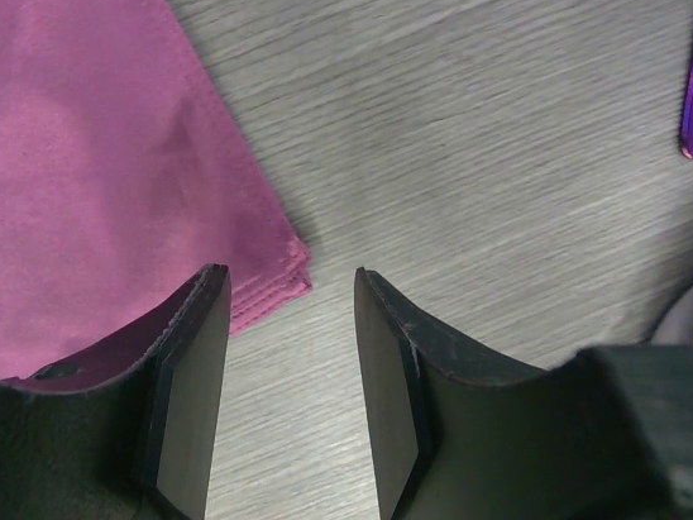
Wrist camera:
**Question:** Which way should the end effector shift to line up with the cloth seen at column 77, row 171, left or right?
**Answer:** Left.

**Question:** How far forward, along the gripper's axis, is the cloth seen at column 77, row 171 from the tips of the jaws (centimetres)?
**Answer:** 3.3 cm.

